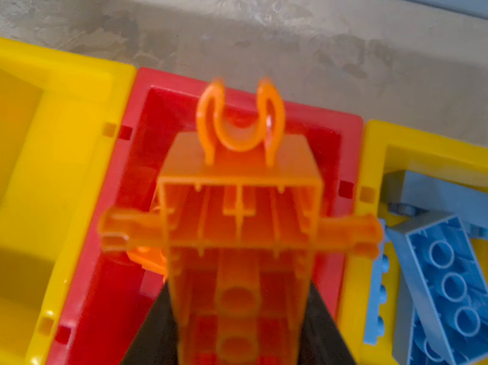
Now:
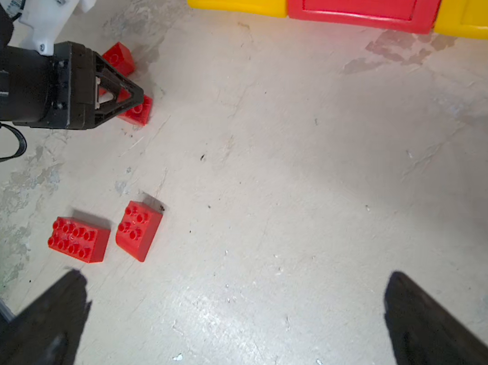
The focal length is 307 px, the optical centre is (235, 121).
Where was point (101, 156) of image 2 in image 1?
out of view
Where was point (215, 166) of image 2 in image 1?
out of view
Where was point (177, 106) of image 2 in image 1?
out of view
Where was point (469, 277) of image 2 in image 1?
out of view
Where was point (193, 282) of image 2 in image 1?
out of view
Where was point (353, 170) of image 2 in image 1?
out of view
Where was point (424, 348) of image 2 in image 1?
on the gripper
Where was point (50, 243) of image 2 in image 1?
out of view
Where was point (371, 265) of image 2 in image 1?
out of view
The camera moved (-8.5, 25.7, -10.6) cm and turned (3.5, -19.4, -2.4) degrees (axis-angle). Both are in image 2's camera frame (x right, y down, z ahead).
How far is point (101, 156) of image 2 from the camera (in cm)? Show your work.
Match in image 1: out of view, so can't triangulate
Depth by eye ~ 37.0 cm
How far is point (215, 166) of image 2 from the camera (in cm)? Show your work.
Match in image 1: out of view, so can't triangulate
Depth by eye ~ 30.8 cm
